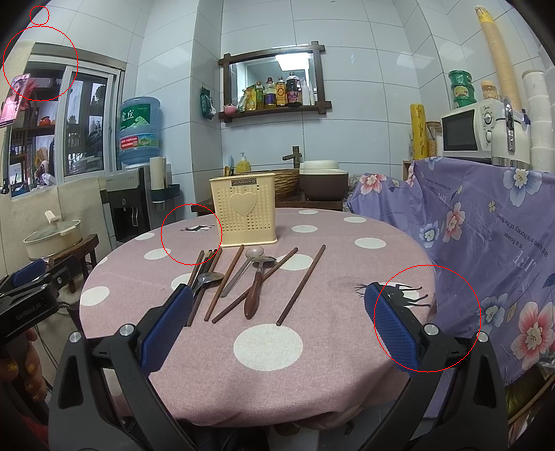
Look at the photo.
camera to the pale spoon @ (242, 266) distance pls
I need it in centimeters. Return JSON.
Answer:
{"estimate_cm": 37.0}
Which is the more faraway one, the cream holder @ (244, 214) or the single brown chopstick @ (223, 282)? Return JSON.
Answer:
{"estimate": "cream holder"}
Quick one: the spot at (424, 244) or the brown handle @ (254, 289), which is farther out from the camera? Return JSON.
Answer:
{"estimate": "spot at (424, 244)"}
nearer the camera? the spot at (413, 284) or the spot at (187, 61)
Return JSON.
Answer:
{"estimate": "spot at (413, 284)"}
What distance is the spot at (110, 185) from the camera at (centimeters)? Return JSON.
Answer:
{"estimate_cm": 91.8}
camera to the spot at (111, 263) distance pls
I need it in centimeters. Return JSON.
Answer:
{"estimate_cm": 39.3}
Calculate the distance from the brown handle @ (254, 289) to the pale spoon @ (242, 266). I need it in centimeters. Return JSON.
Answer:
{"estimate_cm": 9.2}
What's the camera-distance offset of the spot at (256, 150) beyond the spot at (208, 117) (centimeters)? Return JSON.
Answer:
{"estimate_cm": 25.4}
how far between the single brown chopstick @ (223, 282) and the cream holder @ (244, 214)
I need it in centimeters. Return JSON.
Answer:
{"estimate_cm": 18.3}
